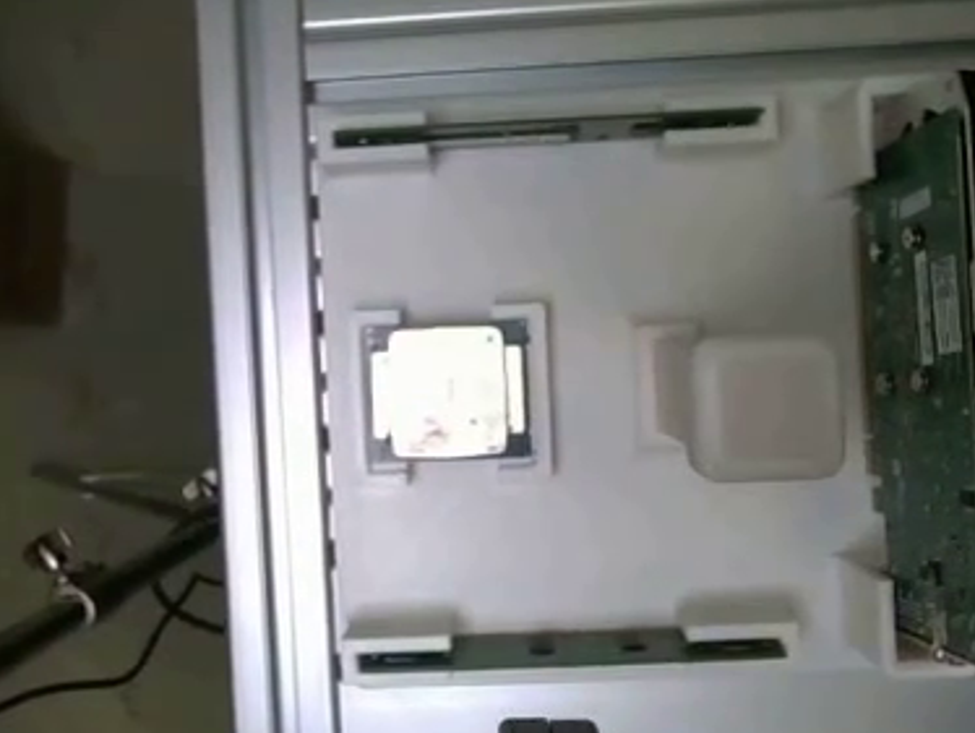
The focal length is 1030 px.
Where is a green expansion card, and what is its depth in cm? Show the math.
Location: (911, 209)
Edges: (909, 134), (941, 649)
Span in pixels = √((941 − 909)² + (649 − 134)²) = 516 px
True span ≈ 14.5 cm
Distance from the camera = focal length × true span / span in pixels = 1030 × 14.5 / 516 = 28.9 cm
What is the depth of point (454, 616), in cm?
34.7
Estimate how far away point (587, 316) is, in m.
0.342
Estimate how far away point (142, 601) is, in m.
1.217
